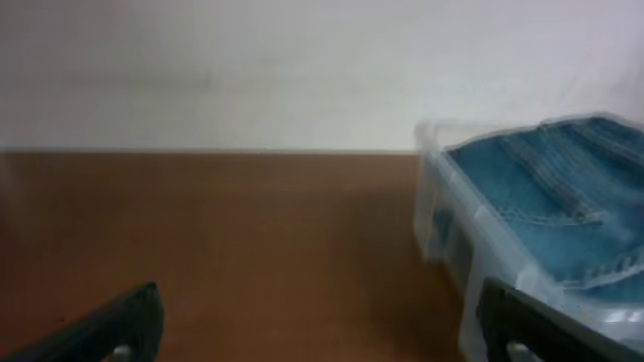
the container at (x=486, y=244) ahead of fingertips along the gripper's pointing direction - 10 cm
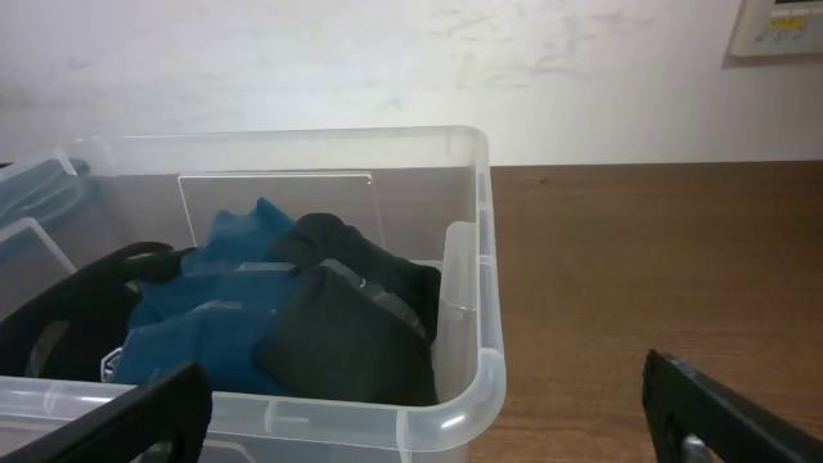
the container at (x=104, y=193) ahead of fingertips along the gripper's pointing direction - 31 cm
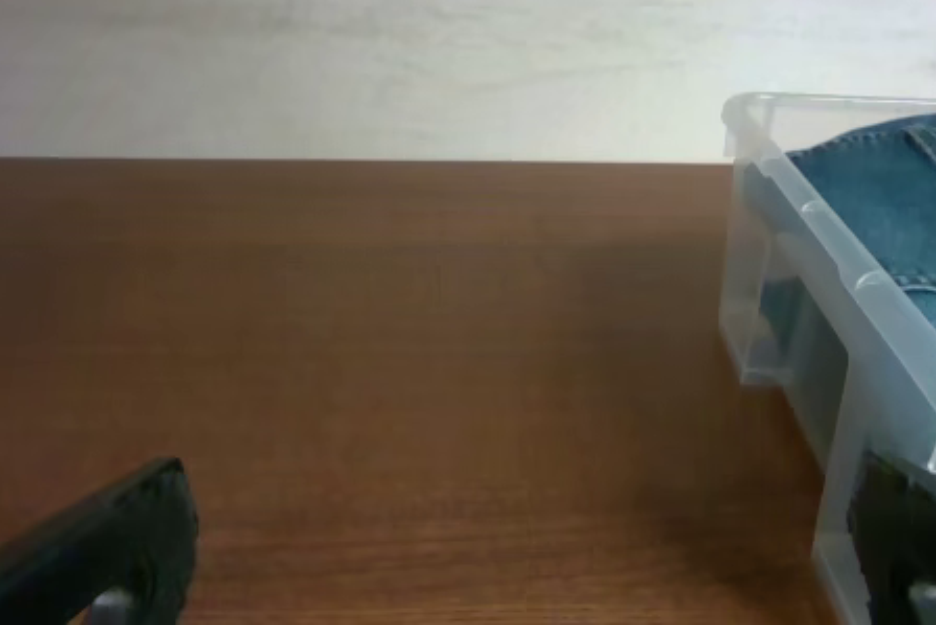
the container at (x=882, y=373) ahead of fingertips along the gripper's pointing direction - 10 cm
